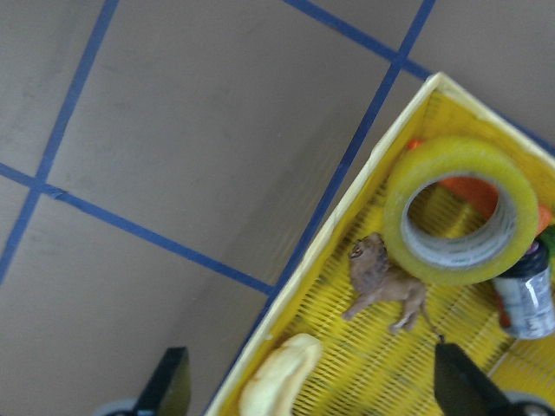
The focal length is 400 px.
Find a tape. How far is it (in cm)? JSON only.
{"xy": [474, 257], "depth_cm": 31.9}
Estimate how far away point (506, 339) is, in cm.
39.6
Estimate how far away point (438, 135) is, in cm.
34.4
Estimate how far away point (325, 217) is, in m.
0.372
